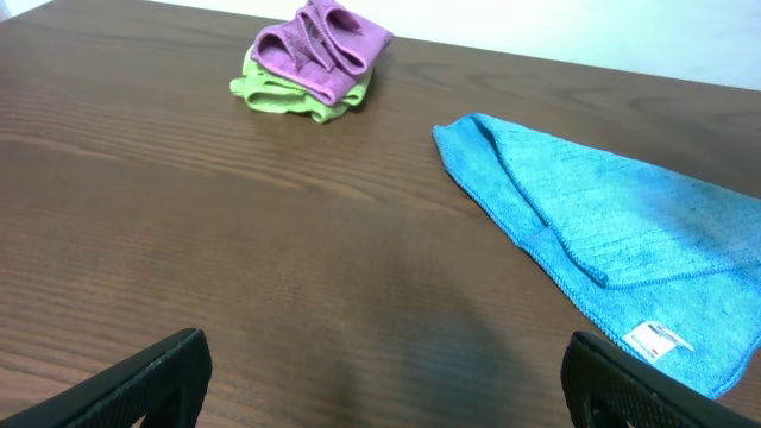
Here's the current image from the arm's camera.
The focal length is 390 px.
(1) Turn this picture through a full turn: is the white tag near (651, 338) then on the right or left of it?
Solution: right
(2) Should someone push the white tag near (651, 338) leftward, as the camera sees it, to bring it within the gripper's reach?
Solution: yes
